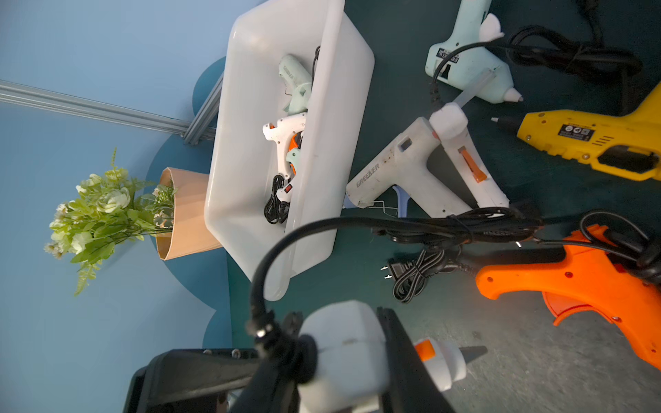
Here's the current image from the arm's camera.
### Please report the distance between the lens and the white hot melt glue gun at (343, 342). Answer in meters. Number only.
0.071

### Please report the distance between the lens and the point at (145, 204). Answer in meters. Number only.
0.508

### Please report the distance between the lens and the point at (562, 135). Answer in meters. Number only.
0.199

### Please report the distance between the lens and the point at (110, 98). Answer in meters. Number only.
0.620

